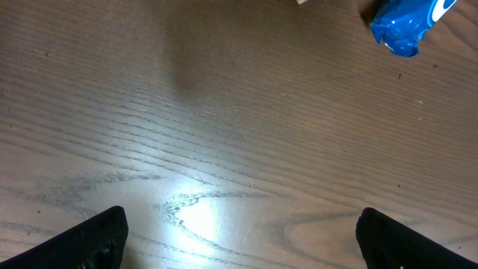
Q: how much do i slide the jaws over and up or down so they're lined up on the blue biscuit packet
(in centimetres) Format: JSON Use signs: + is left and down.
A: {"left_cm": -13, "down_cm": -7}
Q: how far forward along the tool axis is the blue biscuit packet relative to the finger tips
(in centimetres) Format: JSON
A: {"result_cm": 13}
